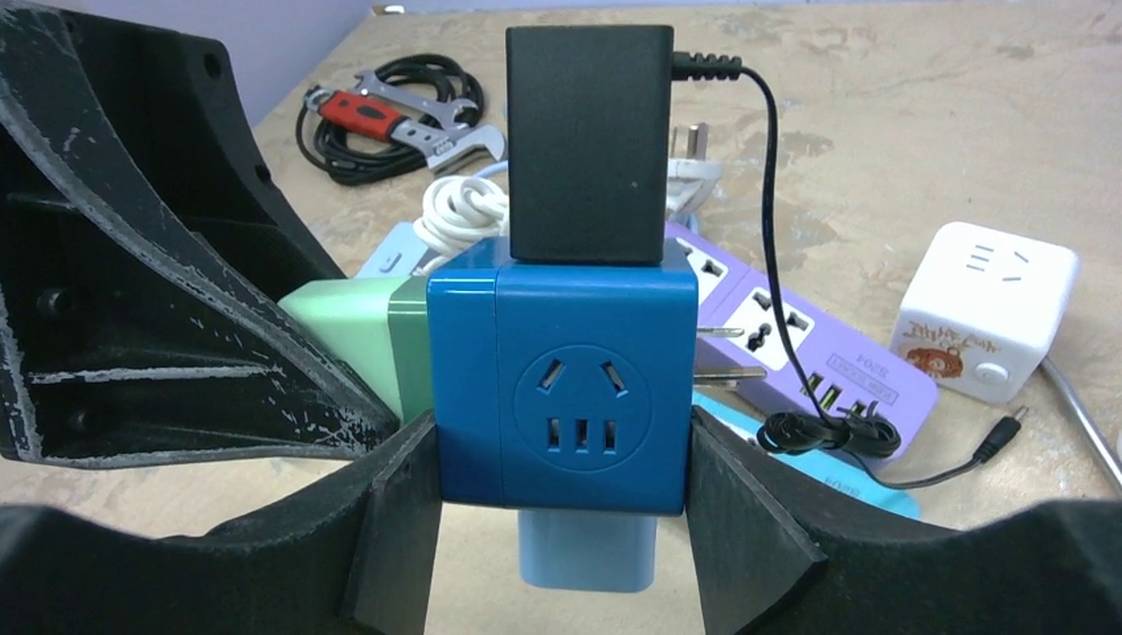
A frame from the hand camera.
**Question:** Checking: how far is the blue cube socket at pixel x=562, y=340 from the black adapter at pixel x=590, y=78?
(A) 55 mm (B) 39 mm
**Answer:** (A) 55 mm

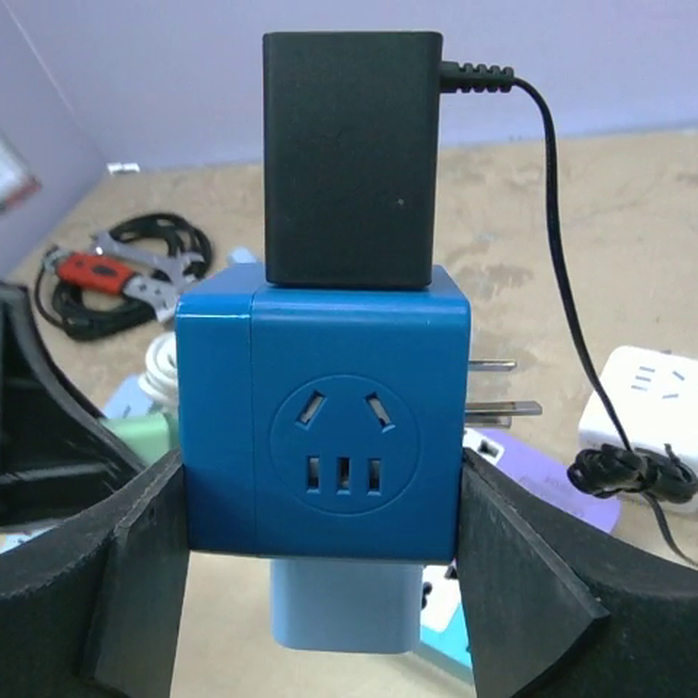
**Question:** Checking: how far is the black adapter at pixel x=352, y=80 from the white cube socket at pixel x=668, y=391?
(A) 499 mm (B) 248 mm
**Answer:** (B) 248 mm

